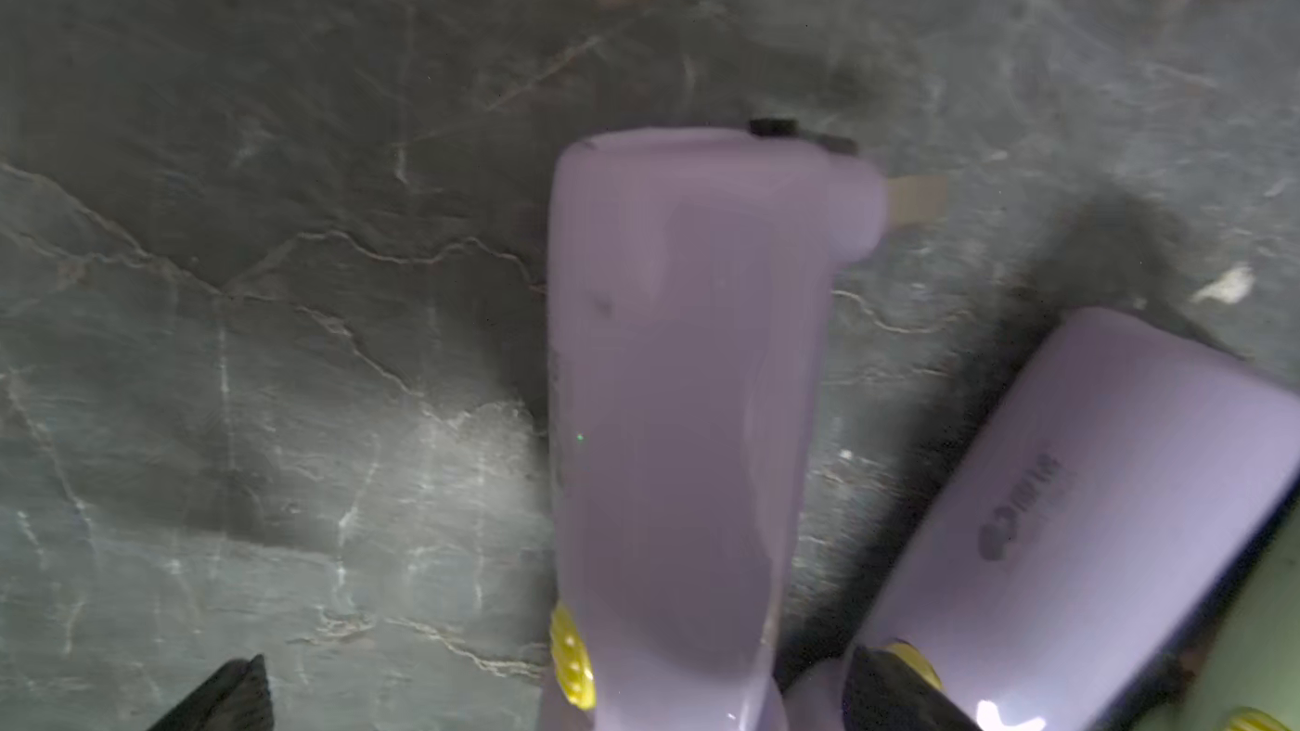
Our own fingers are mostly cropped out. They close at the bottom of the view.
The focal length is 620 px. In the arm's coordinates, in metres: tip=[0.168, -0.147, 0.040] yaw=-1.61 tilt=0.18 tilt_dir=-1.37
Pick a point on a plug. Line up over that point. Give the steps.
Plug: at (914, 195)
Going straight down, the gripper lands at: (556, 673)
Gap right in the image ≈ 0.065 m
Gap up in the image ≈ 0.064 m
Image right, in the arm's axes = (cos(yaw), sin(yaw)) = (cos(-1.61), sin(-1.61)) = (-0.039, -0.999)
Image up, in the arm's axes = (-sin(yaw), cos(yaw)) = (0.999, -0.039)
Move = gap right × image right + gap up × image up = 0.065 × (-0.039, -0.999) + 0.064 × (0.999, -0.039) = (0.061, -0.067) m
New position = tip + move = (0.168, -0.147) + (0.061, -0.067) = (0.229, -0.214) m
Distance to move = √(0.061² + (-0.067)²) = 0.091 m
Lined up before moving (within 0.02 m)? 0.091 ≥ 0.02, so no
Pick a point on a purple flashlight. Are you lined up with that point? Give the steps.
Purple flashlight: at (675, 441)
Going straight down, the gripper lands at: (556, 673)
Gap right in the image ≈ 0.014 m
Gap up in the image ≈ 0.042 m
Image right, in the arm's axes = (cos(yaw), sin(yaw)) = (cos(-1.61), sin(-1.61)) = (-0.039, -0.999)
Image up, in the arm's axes = (-sin(yaw), cos(yaw)) = (0.999, -0.039)
Move = gap right × image right + gap up × image up = 0.014 × (-0.039, -0.999) + 0.042 × (0.999, -0.039) = (0.041, -0.016) m
New position = tip + move = (0.168, -0.147) + (0.041, -0.016) = (0.209, -0.163) m
Distance to move = √(0.041² + (-0.016)²) = 0.044 m
Lined up (within 0.02 m)? 0.044 ≥ 0.02, so no
